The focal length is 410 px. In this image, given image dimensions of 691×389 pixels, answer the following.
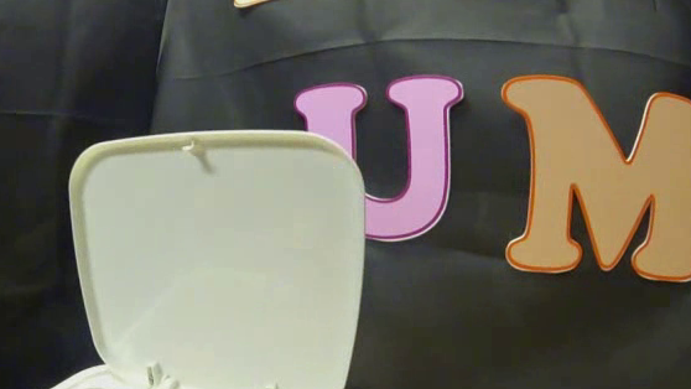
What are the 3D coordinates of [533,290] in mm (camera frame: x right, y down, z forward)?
(323, 147, 615)

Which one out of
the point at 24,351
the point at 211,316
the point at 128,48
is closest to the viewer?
the point at 211,316

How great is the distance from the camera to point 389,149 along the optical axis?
75.8cm

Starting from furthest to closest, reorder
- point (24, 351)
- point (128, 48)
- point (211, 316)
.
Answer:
point (128, 48), point (24, 351), point (211, 316)

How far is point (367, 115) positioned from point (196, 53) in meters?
0.532

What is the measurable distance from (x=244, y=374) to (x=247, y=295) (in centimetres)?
7.0

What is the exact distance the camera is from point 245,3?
91.7cm

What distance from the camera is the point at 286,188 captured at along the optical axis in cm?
23.3

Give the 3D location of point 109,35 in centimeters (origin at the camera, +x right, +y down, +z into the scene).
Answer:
(-55.8, -53.4, 90.2)

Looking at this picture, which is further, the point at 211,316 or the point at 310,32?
the point at 310,32

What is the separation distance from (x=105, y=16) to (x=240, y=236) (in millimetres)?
1025

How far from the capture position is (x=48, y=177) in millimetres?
767

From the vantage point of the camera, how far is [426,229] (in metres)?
0.718

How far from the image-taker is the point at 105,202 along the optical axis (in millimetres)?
244

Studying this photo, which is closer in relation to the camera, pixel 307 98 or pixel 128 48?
pixel 307 98

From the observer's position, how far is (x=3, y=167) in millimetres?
661

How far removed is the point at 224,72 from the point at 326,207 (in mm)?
841

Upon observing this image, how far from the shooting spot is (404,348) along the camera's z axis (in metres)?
0.716

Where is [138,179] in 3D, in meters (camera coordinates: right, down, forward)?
(-0.130, -0.016, 0.240)

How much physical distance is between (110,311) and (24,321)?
2.385 ft

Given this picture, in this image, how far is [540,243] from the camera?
0.616m

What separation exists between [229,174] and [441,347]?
0.598 m

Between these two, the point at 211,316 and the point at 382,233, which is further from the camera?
the point at 382,233
